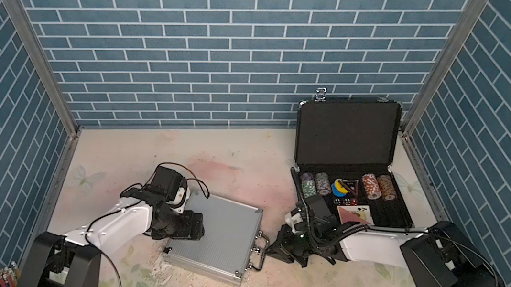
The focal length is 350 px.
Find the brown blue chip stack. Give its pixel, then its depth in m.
(388, 191), 1.022 m
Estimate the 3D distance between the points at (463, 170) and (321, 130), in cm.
40.6
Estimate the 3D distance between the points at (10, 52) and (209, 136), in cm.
62.4
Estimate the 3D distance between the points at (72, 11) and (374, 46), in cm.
85.0
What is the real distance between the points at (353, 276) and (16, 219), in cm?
90.5
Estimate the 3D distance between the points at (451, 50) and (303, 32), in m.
0.428
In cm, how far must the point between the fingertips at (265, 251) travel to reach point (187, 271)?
21.0
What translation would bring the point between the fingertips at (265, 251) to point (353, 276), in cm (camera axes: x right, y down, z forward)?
22.3, 5.8, -2.0
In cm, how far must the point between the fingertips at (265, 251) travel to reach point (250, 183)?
23.5
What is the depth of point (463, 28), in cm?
95.8
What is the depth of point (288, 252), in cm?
83.5
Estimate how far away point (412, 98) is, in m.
1.189
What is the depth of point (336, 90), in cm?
115.3
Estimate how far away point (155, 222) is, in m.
0.676
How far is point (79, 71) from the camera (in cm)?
109.5
